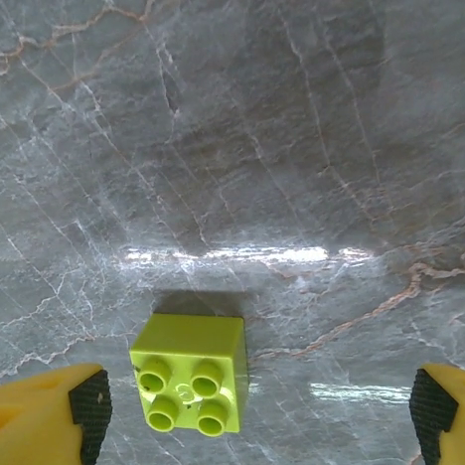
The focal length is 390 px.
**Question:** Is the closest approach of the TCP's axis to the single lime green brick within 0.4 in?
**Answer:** No

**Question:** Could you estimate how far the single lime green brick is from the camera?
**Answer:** I'd estimate 4.5 in.

